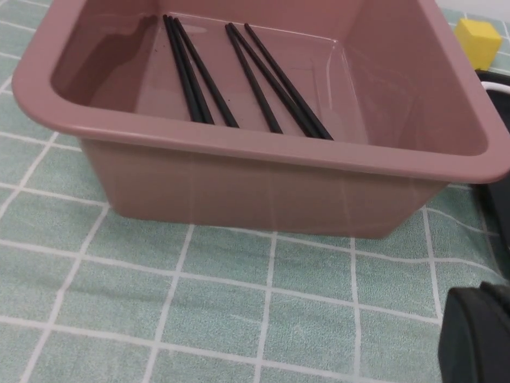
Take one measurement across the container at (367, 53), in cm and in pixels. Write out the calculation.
Actual size ≈ 22.1 cm
Edges: (32, 119), (500, 119)
Size in pixels = 500 - 32 = 468 px
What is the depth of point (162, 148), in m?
0.209
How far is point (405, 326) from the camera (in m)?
0.261
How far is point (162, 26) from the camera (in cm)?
41.8
